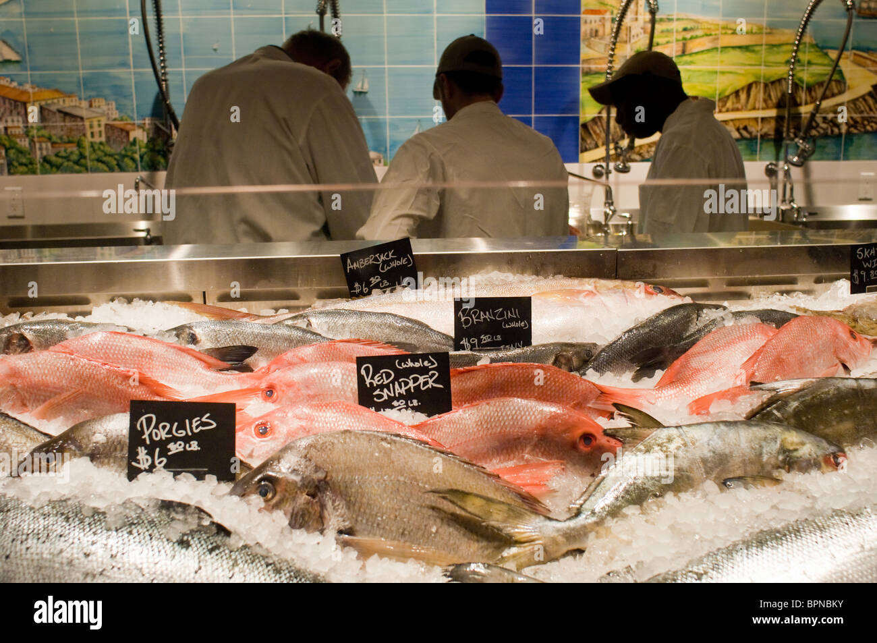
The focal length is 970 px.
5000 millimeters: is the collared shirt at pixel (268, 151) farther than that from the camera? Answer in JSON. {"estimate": false}
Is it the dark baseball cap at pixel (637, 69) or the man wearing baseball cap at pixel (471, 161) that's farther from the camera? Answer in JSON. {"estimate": "dark baseball cap"}
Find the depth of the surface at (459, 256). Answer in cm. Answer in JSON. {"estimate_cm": 175.4}
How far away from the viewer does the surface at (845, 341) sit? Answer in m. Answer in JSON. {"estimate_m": 1.488}
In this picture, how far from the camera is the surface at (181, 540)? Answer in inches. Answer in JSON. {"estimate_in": 45.3}
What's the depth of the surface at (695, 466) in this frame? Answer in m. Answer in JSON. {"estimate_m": 1.256}
